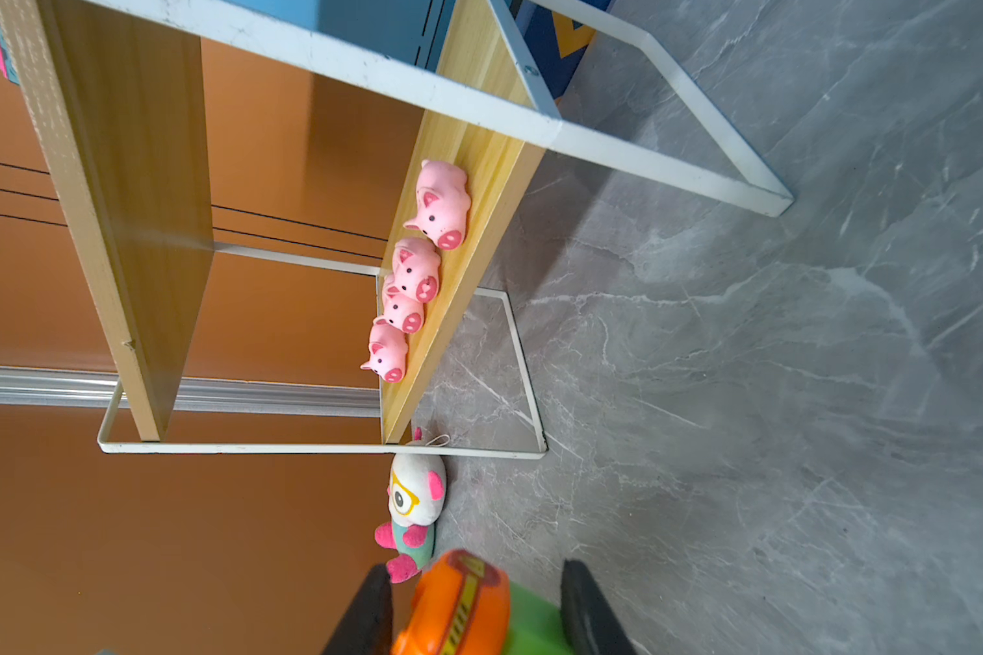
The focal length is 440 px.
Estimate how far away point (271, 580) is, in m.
0.719
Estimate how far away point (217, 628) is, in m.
0.661
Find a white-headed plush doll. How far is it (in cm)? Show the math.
Location: (417, 473)
Endpoints: (395, 583), (422, 454)
Size in pixels = √((422 − 395)² + (583 − 454)²) = 132 px
True size ≈ 19.1 cm
Distance from the camera = focal length × true size / size in pixels = 440 × 19.1 / 132 = 63.7 cm
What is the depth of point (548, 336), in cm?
45.5
